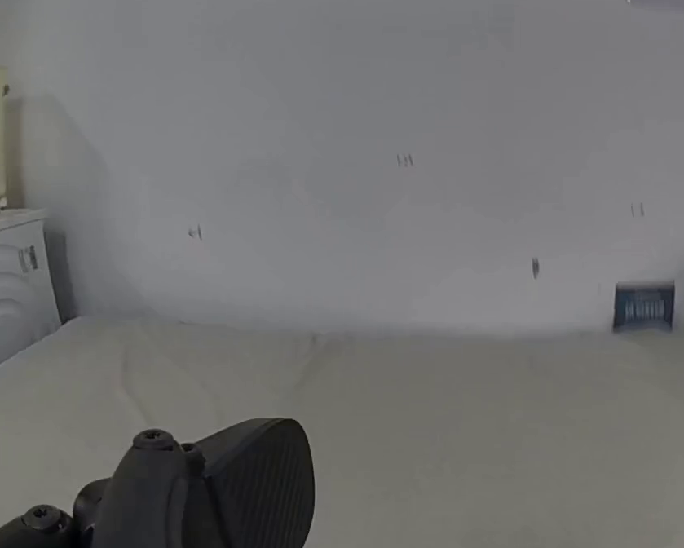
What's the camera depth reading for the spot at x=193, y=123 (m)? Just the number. 1.30
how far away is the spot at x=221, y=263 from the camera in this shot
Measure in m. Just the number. 1.38
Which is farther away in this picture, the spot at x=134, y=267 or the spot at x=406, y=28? spot at x=134, y=267
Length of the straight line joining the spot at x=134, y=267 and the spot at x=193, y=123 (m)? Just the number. 0.51
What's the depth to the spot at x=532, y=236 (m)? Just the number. 1.10
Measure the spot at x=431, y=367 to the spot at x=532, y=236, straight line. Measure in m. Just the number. 0.43
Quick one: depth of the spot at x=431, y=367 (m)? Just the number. 1.02
